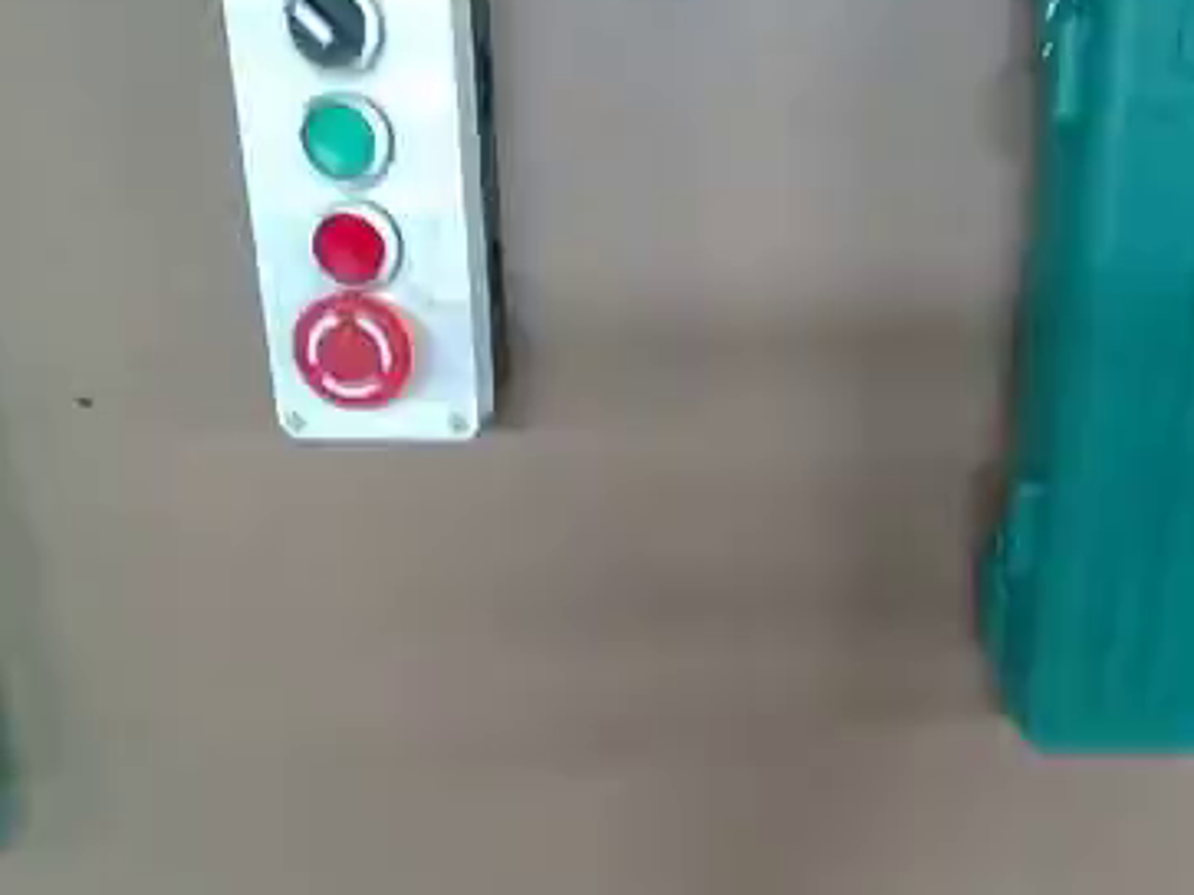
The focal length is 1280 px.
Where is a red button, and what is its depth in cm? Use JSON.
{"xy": [350, 337], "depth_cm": 41.8}
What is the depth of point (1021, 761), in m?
0.59
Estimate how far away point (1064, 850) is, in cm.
60.8
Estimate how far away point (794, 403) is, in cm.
51.5
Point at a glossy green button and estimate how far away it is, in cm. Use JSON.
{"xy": [343, 129], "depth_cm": 40.1}
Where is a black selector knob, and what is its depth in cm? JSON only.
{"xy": [337, 24], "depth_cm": 38.6}
